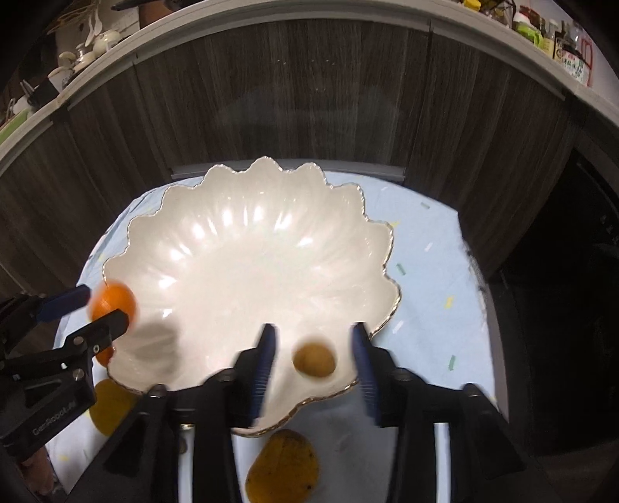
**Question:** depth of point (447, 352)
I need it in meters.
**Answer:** Maybe 0.18 m.

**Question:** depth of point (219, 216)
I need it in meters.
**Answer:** Maybe 0.28 m.

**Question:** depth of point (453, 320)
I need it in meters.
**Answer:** Maybe 0.20 m.

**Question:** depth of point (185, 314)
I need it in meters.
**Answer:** Maybe 0.22 m.

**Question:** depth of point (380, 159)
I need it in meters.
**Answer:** Maybe 0.47 m.

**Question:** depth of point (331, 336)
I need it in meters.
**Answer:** Maybe 0.19 m.

